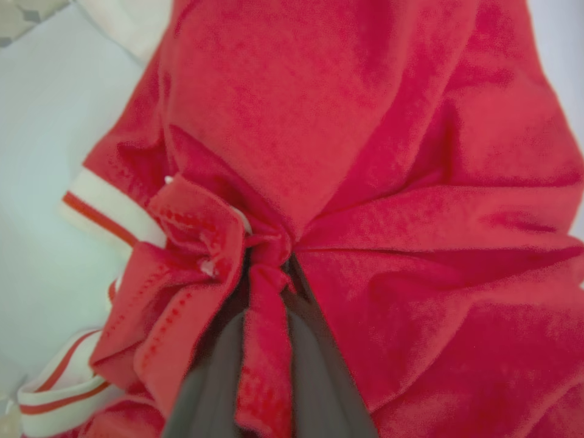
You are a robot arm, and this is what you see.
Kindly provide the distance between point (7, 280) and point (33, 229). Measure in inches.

about 0.9 in

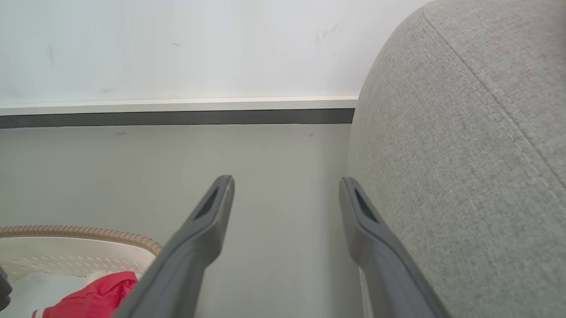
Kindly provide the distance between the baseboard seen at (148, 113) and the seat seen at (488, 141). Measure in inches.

about 26.7 in

